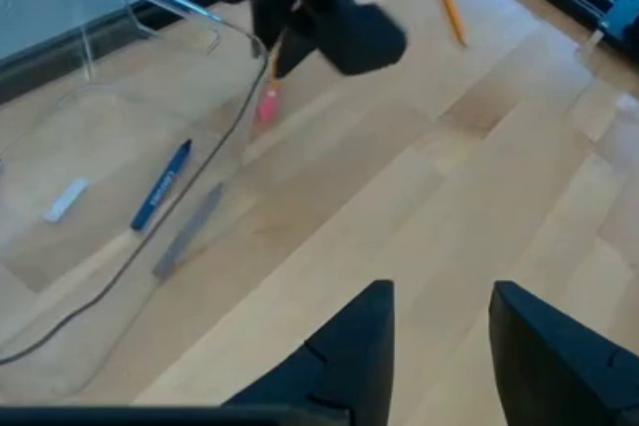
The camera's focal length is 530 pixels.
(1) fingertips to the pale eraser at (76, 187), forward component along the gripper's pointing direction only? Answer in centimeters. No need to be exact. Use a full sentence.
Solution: The approach-axis offset between the TCP and the pale eraser at (76, 187) is 26 cm.
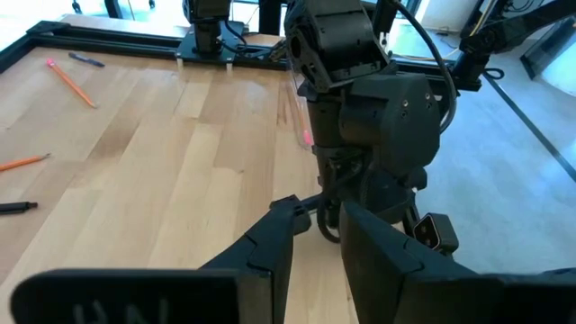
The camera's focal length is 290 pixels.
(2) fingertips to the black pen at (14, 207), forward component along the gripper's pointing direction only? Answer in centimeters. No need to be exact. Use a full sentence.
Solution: The approach-axis offset between the TCP and the black pen at (14, 207) is 22 cm.
